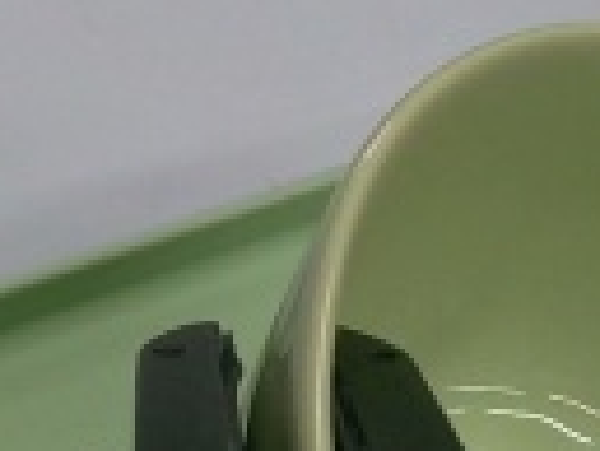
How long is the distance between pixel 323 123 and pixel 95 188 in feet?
0.225

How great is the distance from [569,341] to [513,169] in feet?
0.107

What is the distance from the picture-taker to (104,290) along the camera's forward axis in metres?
0.200

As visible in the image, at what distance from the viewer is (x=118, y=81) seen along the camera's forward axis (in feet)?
0.822

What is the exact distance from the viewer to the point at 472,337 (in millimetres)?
138

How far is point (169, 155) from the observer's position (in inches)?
9.43

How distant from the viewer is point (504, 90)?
10.6 centimetres

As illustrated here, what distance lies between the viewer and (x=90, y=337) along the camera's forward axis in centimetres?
19.5

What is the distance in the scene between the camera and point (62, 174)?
8.80 inches

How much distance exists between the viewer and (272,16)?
11.38 inches

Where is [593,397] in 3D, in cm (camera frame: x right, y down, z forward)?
(3.9, 2.4, 14.1)

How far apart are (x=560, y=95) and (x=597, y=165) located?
0.014 meters

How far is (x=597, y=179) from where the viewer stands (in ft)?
0.401

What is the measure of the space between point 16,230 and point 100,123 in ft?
0.133

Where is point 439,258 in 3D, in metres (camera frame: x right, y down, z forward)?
(0.016, 0.004, 0.125)

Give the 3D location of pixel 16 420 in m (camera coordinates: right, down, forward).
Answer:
(-0.052, 0.036, 0.177)
